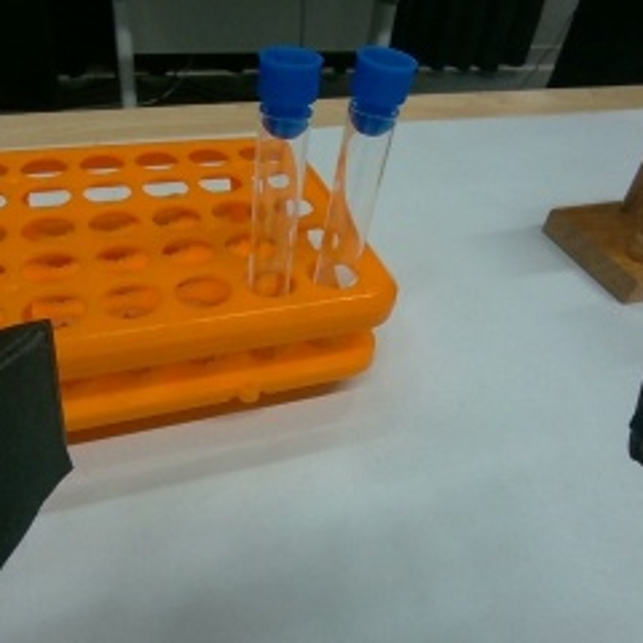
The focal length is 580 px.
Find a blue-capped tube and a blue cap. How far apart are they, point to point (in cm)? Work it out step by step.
Blue-capped tube: at (384, 65), depth ≈ 15.1 cm
Blue cap: at (290, 62), depth ≈ 14.9 cm
Difference in the image plane ≈ 2.4 cm
Depth difference = 15.1 − 14.9 = 0.2 cm
Total distance = √(difference in the image plane² + depth difference²) = √(2.4² + 0.2²) = 2.4 cm
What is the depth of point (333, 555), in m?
0.17
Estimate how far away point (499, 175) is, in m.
0.38
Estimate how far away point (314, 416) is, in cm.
21.5
